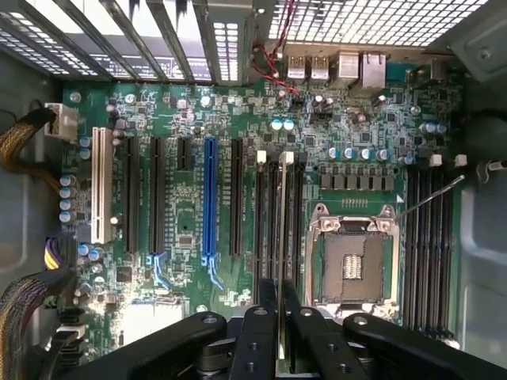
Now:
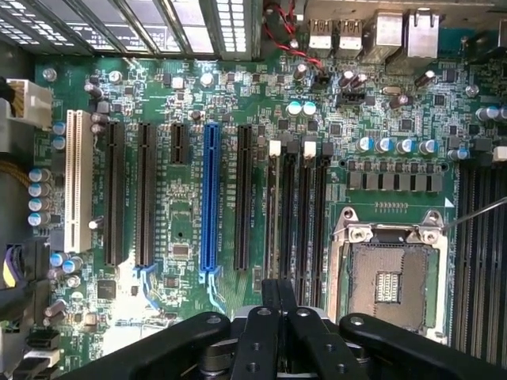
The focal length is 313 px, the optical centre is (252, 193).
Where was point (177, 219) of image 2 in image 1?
[182, 215]
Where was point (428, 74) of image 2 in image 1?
[380, 97]
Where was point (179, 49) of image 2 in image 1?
[183, 76]
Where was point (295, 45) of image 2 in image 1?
[276, 75]
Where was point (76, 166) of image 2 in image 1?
[100, 173]
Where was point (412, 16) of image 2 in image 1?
[365, 55]
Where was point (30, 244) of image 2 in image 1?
[62, 237]
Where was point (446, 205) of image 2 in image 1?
[397, 200]
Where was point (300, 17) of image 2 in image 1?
[280, 55]
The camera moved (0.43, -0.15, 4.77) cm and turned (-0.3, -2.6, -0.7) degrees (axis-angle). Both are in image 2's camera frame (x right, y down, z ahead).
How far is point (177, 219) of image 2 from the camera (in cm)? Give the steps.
In image 1: (182, 215)
Lens distortion: small
Without the rotation = (182, 215) rotated by (0.3, 2.6, 0.7) degrees = (197, 212)
Parallax in x = 197 - 177 = 20 px
Pixels from centre = 197 - 252 = -55 px
Depth = (focal length × move right - pixels from centre × move ahead) / parallax = (313 × 0.43 - (-55) × 4.77) / 20 = (134.59 - (-262.35)) / 20 = 396.94 / 20 = 19.8 cm
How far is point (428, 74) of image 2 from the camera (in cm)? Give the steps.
In image 1: (380, 97)
Lens distortion: small
Without the rotation = (380, 97) rotated by (0.3, 2.6, 0.7) degrees = (398, 95)
Parallax in x = 398 - 428 = -30 px
Pixels from centre = 398 - 252 = 146 px
Depth = (focal length × move right - pixels from centre × move ahead) / parallax = (313 × 0.43 - 146 × 4.77) / (-30) = (134.59 - 696.42) / (-30) = -561.83 / (-30) = 18.7 cm
